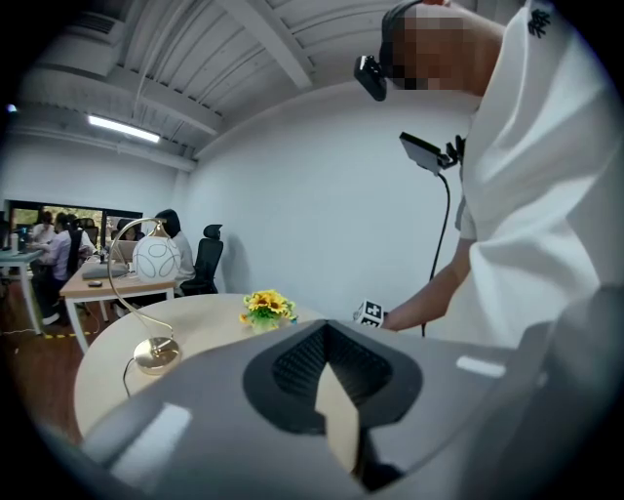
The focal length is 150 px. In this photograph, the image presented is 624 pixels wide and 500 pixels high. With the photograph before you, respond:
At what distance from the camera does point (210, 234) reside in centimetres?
143.9

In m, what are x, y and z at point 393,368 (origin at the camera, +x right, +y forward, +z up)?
(0.032, 0.045, -0.049)

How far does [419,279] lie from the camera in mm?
824

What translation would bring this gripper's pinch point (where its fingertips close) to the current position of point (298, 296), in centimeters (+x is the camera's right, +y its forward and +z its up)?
(-13.1, 108.1, -35.4)

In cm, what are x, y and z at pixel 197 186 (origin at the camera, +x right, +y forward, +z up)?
(-207.3, 211.2, 110.3)

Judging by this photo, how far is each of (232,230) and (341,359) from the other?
179.1cm

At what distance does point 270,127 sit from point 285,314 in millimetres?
1860

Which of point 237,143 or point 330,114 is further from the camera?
point 237,143

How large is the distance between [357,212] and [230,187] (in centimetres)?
157.1

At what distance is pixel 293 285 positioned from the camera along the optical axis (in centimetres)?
121.2

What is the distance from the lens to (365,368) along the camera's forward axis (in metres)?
0.063

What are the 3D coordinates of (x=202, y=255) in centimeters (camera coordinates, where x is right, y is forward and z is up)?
(-122.6, 139.7, -8.4)

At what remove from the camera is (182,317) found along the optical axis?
477 millimetres

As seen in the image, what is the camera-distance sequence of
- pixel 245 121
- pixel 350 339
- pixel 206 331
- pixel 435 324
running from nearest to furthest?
pixel 350 339 → pixel 206 331 → pixel 435 324 → pixel 245 121

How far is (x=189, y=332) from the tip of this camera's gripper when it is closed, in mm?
623

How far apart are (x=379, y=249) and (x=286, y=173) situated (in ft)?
3.398

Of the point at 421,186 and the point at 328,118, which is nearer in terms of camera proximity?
the point at 421,186

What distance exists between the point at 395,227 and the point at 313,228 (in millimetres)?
595

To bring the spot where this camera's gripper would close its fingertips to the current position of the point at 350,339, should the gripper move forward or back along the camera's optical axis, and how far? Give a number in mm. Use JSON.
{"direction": "back", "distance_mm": 33}

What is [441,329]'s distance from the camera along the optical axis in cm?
72.6

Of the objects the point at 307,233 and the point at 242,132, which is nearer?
the point at 307,233

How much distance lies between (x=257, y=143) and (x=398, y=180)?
5.057 feet

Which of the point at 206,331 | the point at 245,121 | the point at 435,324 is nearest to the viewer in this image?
the point at 206,331

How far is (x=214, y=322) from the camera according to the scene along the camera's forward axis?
52.0cm

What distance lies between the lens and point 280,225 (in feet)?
4.184

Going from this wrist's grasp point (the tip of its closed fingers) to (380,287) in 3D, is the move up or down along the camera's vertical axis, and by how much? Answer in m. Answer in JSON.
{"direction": "down", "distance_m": 0.217}

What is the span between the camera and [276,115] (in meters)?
1.323
